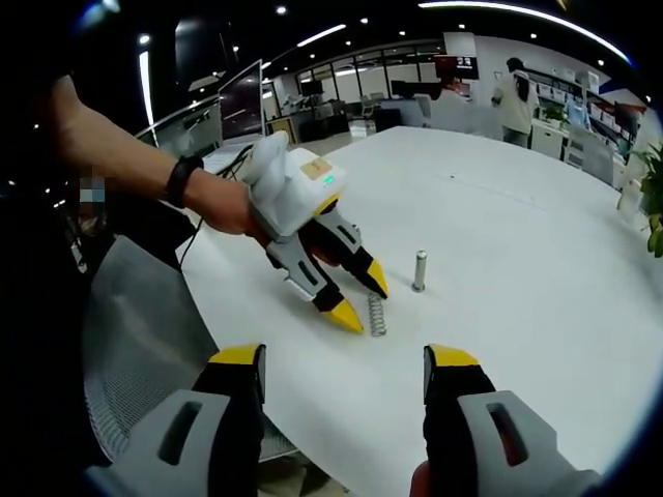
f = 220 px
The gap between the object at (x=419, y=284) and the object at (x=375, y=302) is 4 cm.
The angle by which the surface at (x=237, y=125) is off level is 77 deg.
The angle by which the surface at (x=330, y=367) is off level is 0 deg.
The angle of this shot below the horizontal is 39 deg.
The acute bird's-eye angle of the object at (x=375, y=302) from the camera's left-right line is 88 deg.
